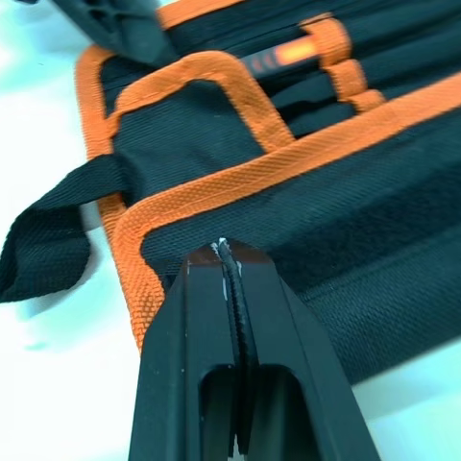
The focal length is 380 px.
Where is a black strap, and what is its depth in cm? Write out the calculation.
Position in the image: (45, 252)
Edge pixels: (21, 298), (94, 159)
Apparent size = √((94 - 21)² + (298 - 159)²) = 157 px
Actual size ≈ 4.9 cm
Depth = focal length × actual size / apparent size = 380 × 4.9 / 157 = 11.9 cm
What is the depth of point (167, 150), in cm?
12.8
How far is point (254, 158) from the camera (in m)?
0.12
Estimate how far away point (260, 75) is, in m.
0.13
